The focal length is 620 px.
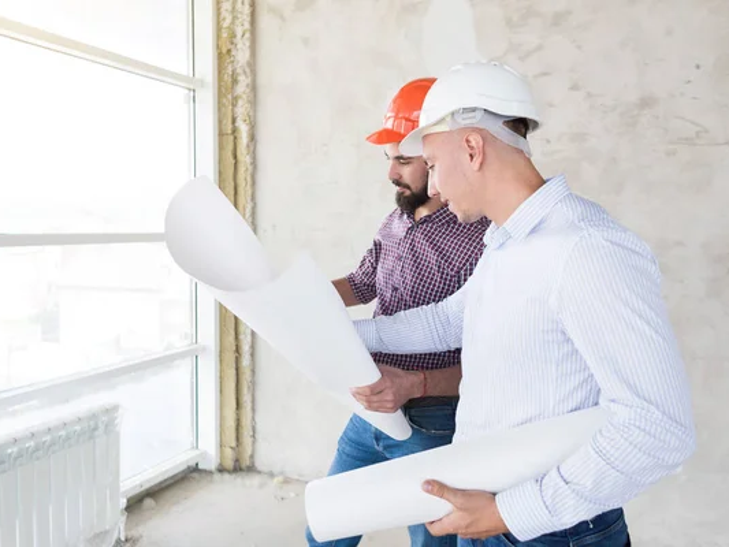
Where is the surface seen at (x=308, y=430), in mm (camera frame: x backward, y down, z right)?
(-3265, 829, -297)

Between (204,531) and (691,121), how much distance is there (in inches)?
106

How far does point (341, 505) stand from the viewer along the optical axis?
118 centimetres

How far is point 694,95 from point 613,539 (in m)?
1.99

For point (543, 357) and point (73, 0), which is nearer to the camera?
point (543, 357)

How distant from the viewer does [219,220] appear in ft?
4.31

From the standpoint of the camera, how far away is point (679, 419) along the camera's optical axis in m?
0.87

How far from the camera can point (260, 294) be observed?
3.52 feet

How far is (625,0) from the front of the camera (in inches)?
100.0

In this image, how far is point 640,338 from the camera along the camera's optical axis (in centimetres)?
87

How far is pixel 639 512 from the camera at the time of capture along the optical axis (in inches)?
104

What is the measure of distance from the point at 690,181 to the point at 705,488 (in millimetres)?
1251

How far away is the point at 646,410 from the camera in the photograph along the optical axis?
2.84 ft

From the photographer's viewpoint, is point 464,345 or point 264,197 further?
point 264,197

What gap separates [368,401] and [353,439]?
1.59 ft

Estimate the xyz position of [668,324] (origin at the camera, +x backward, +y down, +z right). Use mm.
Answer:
(-902, 74, 440)

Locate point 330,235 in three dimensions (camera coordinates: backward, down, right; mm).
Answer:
(-3138, -191, -174)

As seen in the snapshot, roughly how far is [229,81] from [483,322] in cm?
255

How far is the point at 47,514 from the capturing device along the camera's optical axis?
2.07 meters

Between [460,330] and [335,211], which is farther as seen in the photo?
[335,211]

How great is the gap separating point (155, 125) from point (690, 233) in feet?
8.06

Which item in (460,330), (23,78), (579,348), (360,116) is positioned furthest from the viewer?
(360,116)

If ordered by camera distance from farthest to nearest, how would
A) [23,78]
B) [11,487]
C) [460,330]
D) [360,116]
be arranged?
[360,116] > [23,78] > [11,487] > [460,330]
